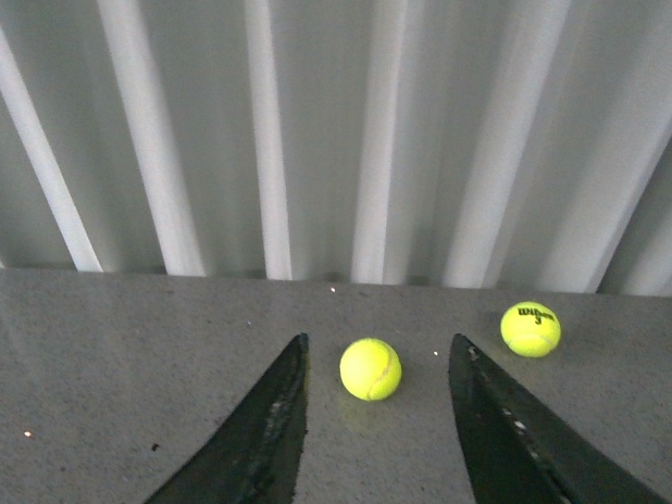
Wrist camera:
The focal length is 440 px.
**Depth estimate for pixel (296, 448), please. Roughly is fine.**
9 centimeters

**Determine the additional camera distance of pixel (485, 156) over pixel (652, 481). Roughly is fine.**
14 centimeters

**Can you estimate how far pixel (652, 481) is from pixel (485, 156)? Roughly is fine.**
39 centimeters

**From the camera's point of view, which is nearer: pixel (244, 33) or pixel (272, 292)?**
pixel (244, 33)

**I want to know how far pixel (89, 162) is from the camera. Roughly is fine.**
58 centimeters

